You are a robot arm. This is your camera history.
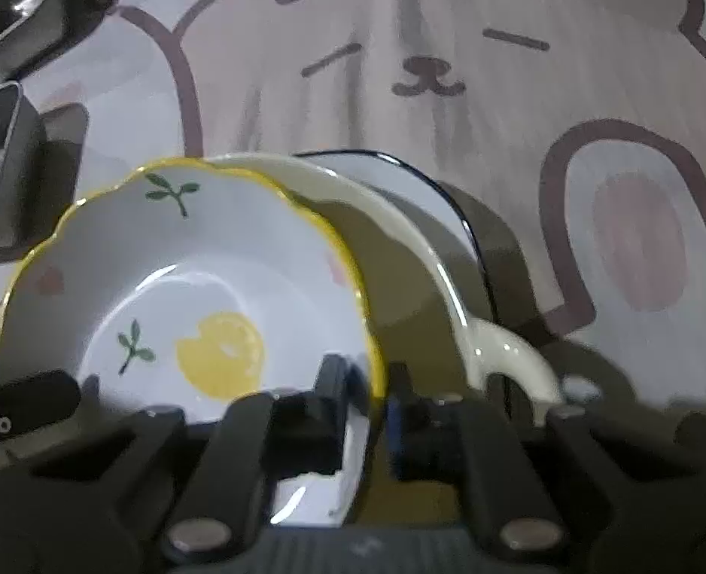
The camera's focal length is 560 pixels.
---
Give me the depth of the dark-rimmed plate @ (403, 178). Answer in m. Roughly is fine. 0.21
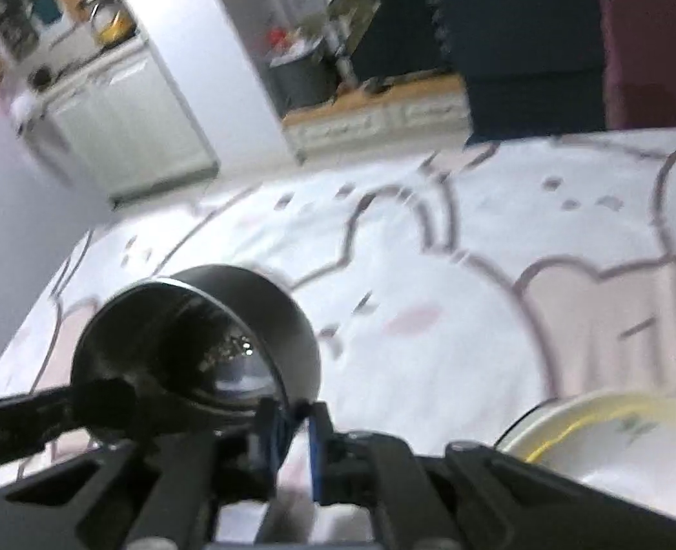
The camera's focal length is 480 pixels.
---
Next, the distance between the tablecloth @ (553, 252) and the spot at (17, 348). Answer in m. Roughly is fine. 0.70
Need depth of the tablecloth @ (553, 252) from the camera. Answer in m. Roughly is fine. 0.40
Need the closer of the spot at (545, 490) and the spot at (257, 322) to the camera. spot at (545, 490)
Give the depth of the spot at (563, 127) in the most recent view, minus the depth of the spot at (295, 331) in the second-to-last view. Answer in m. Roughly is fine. 0.91
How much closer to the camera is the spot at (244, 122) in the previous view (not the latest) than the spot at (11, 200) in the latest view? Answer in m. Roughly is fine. 0.69
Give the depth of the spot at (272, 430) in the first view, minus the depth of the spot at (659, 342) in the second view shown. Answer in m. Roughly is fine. -0.21
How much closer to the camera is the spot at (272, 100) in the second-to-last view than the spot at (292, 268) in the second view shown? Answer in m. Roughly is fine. 0.22
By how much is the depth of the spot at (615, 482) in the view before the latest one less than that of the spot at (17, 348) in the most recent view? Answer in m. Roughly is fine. 0.52
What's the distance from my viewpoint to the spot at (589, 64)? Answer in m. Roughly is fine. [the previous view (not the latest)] 0.25
